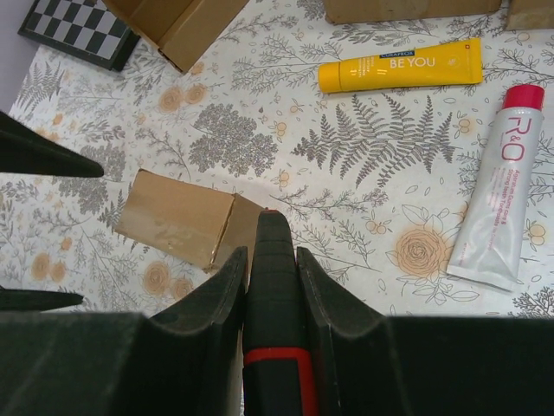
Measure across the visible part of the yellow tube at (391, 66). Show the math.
Real size ≈ 14.8 cm
Endpoints: (319, 71), (481, 60)
Size in pixels = √((481 − 319)² + (71 − 60)²) = 162 px
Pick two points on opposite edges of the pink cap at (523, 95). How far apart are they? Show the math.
Real size ≈ 1.9 cm
Endpoints: (523, 107), (524, 84)
Size in pixels = √((524 − 523)² + (107 − 84)²) = 23 px
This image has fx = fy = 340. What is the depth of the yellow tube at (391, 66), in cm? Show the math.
Distance = focal length × real size ÷ size in pixels = 340 × 14.8 ÷ 162 = 31.1 cm
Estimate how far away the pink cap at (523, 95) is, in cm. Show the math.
Distance = focal length × real size ÷ size in pixels = 340 × 1.9 ÷ 23 = 28.1 cm
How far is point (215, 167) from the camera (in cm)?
40.3
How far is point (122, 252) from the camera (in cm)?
42.9
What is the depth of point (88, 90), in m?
0.538
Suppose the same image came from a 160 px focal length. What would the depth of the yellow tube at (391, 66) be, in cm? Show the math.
Distance = focal length × real size ÷ size in pixels = 160 × 14.8 ÷ 162 = 14.6 cm
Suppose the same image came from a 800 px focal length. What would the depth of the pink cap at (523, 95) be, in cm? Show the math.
Distance = focal length × real size ÷ size in pixels = 800 × 1.9 ÷ 23 = 66.1 cm
